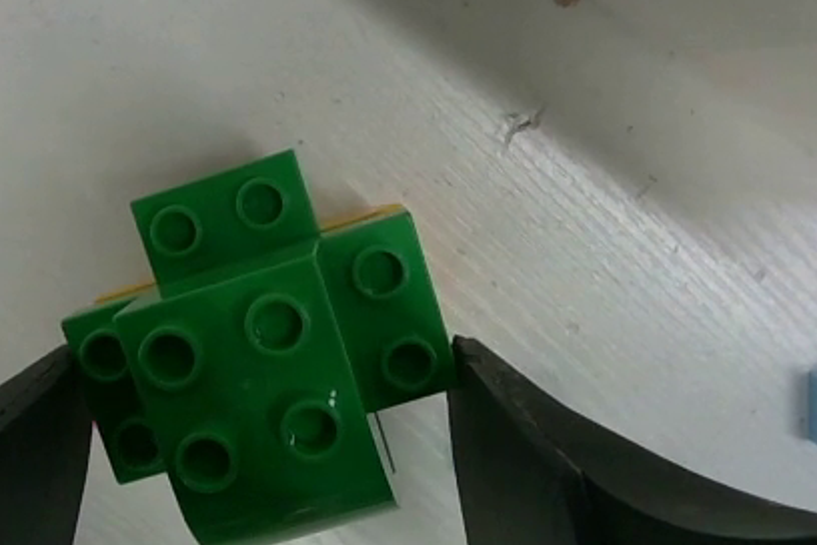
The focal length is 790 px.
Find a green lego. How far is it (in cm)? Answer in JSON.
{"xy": [111, 397], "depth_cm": 13.4}
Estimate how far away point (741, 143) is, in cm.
16.4
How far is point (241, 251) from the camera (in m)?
0.138
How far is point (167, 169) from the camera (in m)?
0.170
